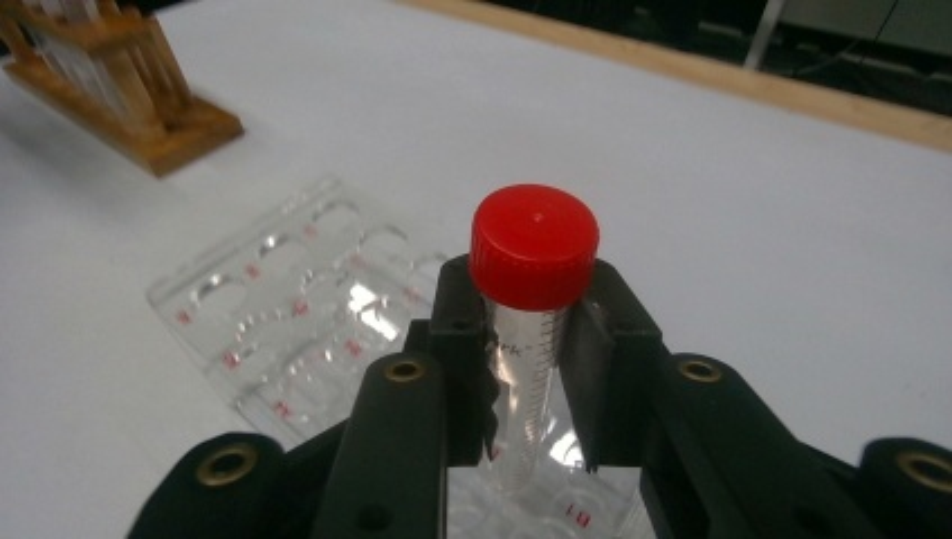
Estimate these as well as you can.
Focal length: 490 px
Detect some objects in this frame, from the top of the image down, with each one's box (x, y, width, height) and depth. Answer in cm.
1. wooden test tube rack: [0, 0, 242, 177]; 31.3 cm
2. clear plastic tray: [148, 180, 299, 267]; 14.7 cm

